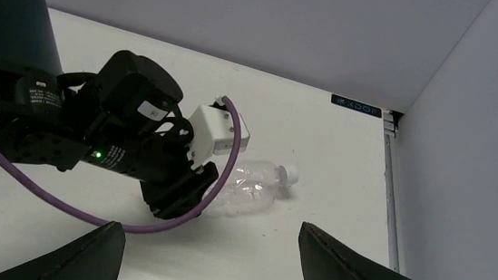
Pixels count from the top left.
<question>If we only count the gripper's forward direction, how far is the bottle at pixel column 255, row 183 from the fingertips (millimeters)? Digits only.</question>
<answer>290</answer>
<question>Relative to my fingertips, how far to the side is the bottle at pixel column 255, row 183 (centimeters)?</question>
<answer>right: 5.1</answer>
